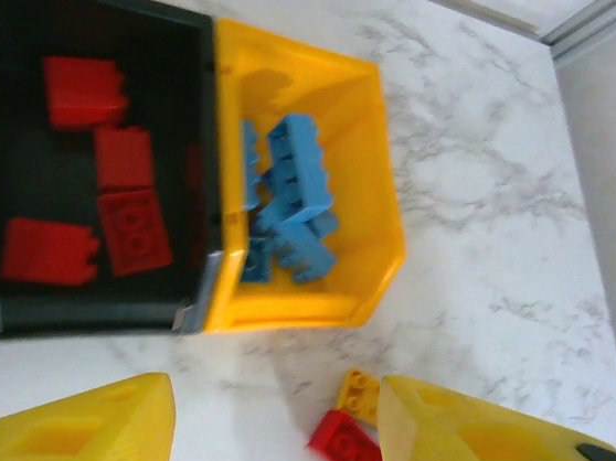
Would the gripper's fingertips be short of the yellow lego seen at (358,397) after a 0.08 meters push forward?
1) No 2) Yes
2
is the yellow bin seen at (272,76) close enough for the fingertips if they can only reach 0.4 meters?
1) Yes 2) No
1
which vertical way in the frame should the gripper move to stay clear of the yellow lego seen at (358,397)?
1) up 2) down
1
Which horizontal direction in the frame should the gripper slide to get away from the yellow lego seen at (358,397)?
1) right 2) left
2
